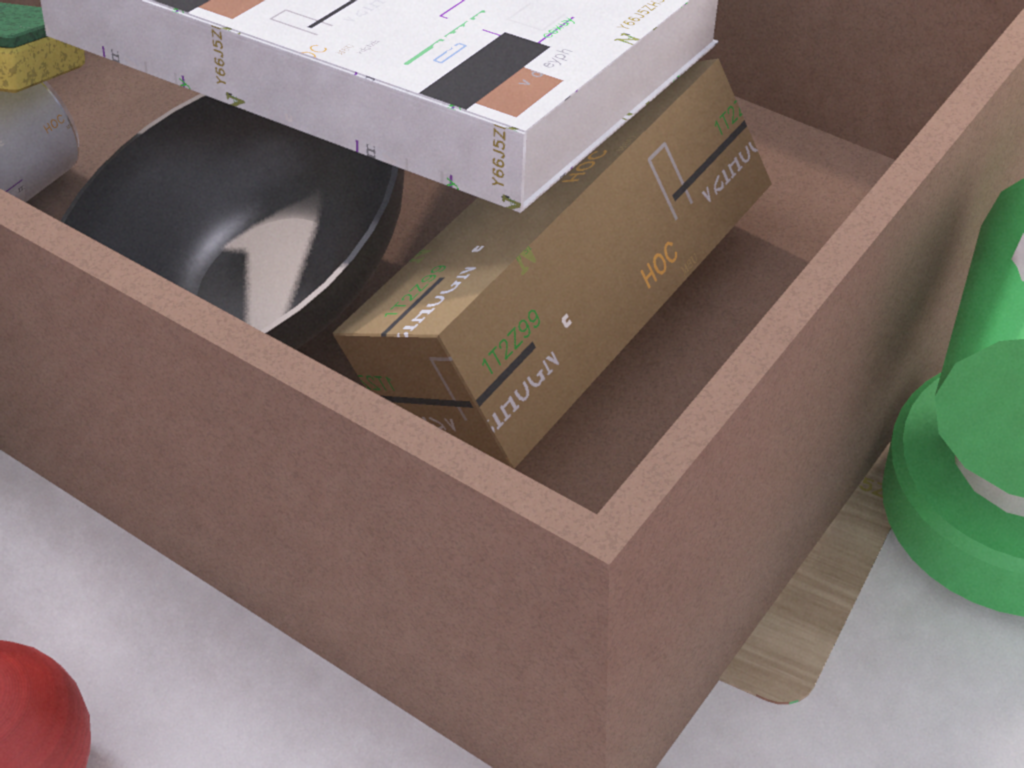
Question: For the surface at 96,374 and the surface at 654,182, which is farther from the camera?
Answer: the surface at 654,182

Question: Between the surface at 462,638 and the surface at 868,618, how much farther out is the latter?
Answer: 9.4 cm

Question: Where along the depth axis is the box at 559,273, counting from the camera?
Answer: 64.7 cm

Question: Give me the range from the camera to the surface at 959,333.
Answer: 56.1 cm

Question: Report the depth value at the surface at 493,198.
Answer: 61.1 cm

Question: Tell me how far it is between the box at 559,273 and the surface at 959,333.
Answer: 16.6 cm

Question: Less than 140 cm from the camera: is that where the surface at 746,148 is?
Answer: yes

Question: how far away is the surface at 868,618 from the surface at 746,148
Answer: 22.8 cm

